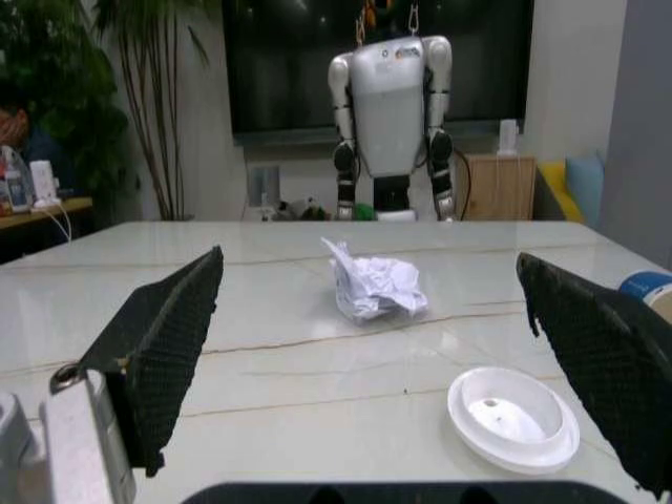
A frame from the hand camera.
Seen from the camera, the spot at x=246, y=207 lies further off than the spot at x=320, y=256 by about 195 cm.
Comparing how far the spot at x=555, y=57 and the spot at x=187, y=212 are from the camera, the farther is the spot at x=187, y=212.
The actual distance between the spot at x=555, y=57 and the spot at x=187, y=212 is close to 270 cm.
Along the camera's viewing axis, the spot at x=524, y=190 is 198 cm out.
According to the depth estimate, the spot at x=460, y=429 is 26 cm from the camera.
